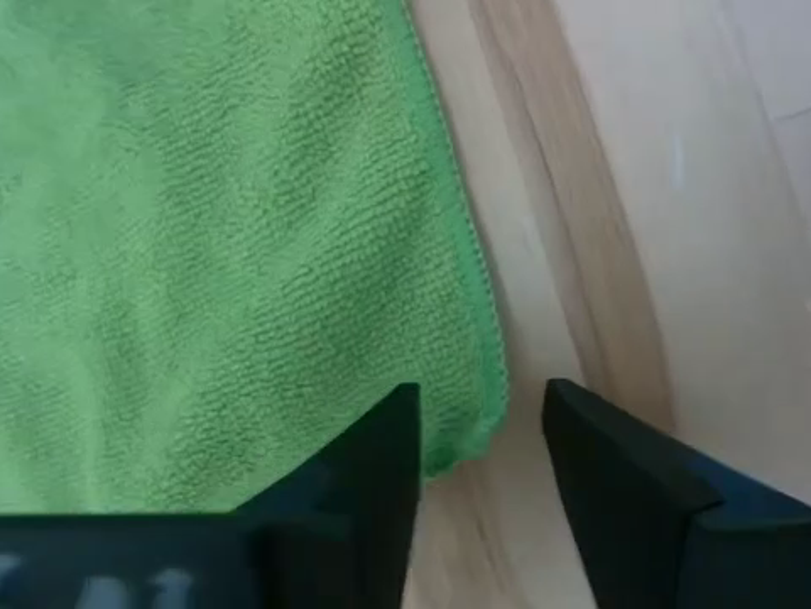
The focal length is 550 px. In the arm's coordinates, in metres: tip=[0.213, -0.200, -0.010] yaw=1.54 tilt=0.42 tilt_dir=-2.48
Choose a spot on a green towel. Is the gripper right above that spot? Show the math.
Green towel: at (183, 256)
Spot straight below the gripper: (481, 406)
Gap right in the picture ~ -0.065 m
Gap up in the picture ~ 0.031 m
Picture right, in the arm's axes = (cos(yaw), sin(yaw)) = (cos(1.54), sin(1.54)) = (0.031, 1.000)
Picture up, in the arm's axes = (-sin(yaw), cos(yaw)) = (-1.000, 0.031)
Move = gap right * picture right + gap up * picture up = -0.065 * (0.031, 1.000) + 0.031 * (-1.000, 0.031) = (-0.033, -0.064) m
New position = tip + move = (0.213, -0.200) + (-0.033, -0.064) = (0.180, -0.264) m
Distance to move = sqrt((-0.033)**2 + (-0.064)**2) = 0.072 m
Lined up (within 0.02 m)? 0.072 >= 0.02, so no
